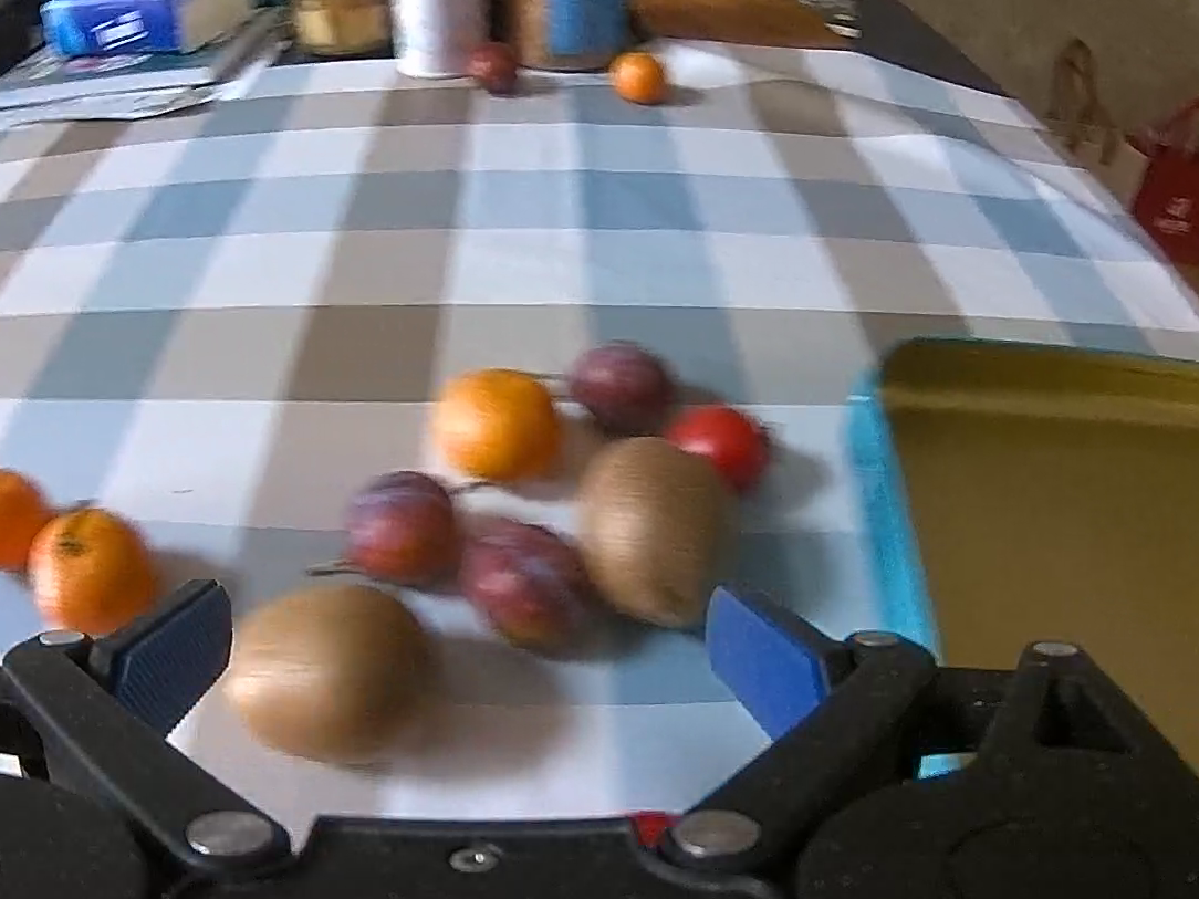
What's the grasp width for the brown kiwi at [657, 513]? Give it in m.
0.045 metres.

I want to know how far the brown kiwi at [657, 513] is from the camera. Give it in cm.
22.8 centimetres.

